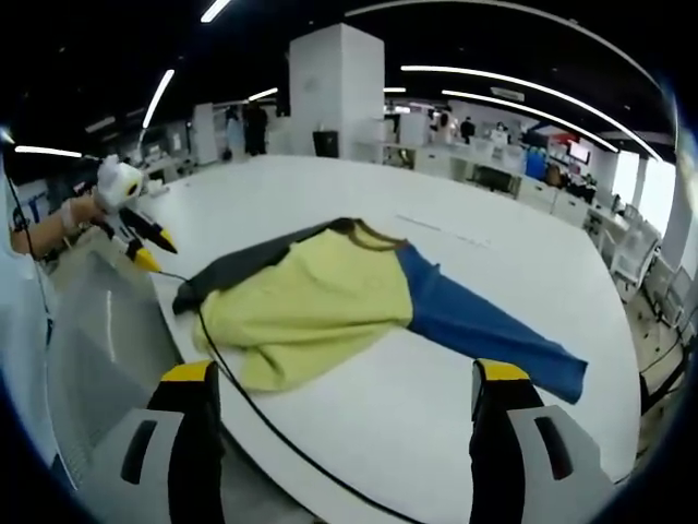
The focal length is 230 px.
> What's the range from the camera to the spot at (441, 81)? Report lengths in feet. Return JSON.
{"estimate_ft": 14.7}
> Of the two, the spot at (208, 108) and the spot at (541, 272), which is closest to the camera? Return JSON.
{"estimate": "spot at (541, 272)"}
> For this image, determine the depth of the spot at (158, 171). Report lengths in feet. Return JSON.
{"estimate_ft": 12.3}
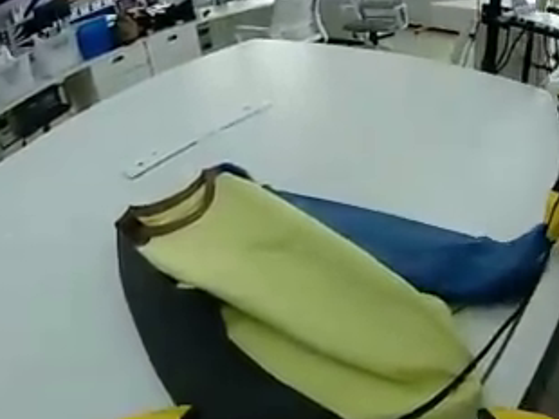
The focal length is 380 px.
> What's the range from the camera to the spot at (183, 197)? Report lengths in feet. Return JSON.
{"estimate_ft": 1.6}
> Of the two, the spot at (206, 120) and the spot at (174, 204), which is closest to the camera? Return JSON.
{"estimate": "spot at (174, 204)"}
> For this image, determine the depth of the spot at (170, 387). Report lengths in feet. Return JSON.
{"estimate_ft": 0.8}
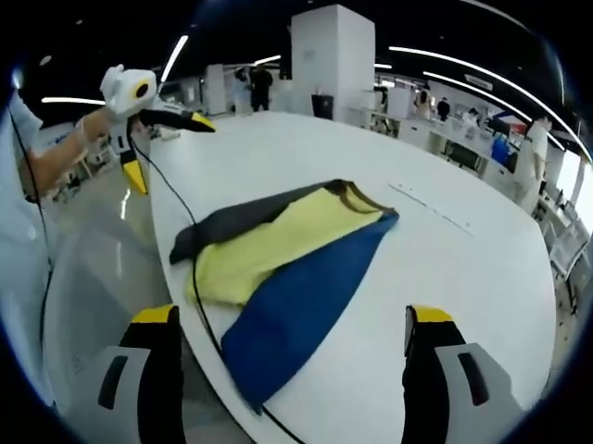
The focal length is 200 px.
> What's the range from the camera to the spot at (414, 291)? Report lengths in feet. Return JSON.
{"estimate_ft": 0.8}
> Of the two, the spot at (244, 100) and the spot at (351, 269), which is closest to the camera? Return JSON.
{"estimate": "spot at (351, 269)"}
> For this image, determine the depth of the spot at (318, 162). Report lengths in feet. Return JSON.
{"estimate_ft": 2.0}
